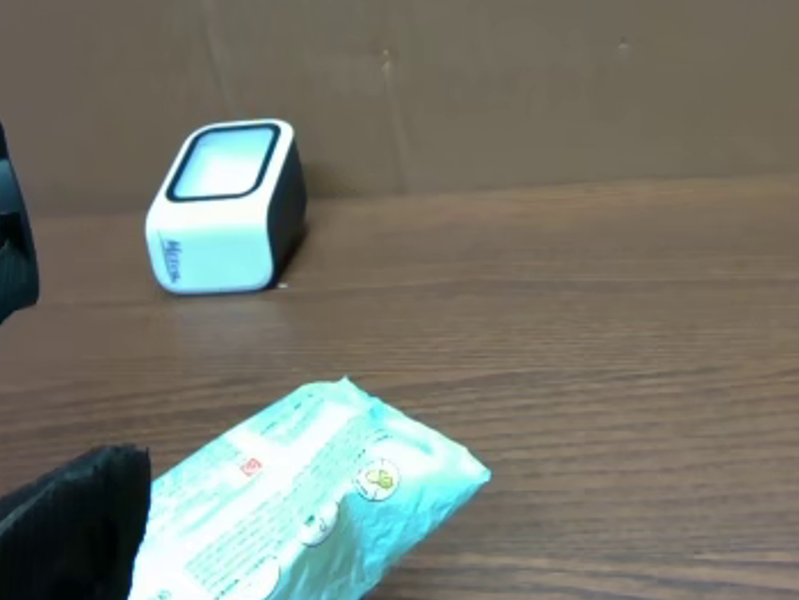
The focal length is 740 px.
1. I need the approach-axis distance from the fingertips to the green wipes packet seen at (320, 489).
~3.0in
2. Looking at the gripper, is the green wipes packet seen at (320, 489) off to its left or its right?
left
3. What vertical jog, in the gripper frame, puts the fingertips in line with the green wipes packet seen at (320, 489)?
down by 3.0in
